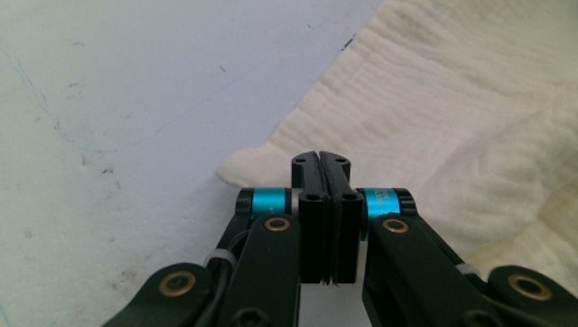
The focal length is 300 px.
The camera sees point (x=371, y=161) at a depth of 0.139 m.
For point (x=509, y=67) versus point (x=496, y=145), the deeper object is point (x=509, y=67).
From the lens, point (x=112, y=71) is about 0.176 m away.
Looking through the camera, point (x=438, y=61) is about 0.180 m away.
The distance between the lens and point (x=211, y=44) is 0.186 m.
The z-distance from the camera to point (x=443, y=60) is 0.180 m.
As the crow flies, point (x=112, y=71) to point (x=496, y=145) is 0.208 m.
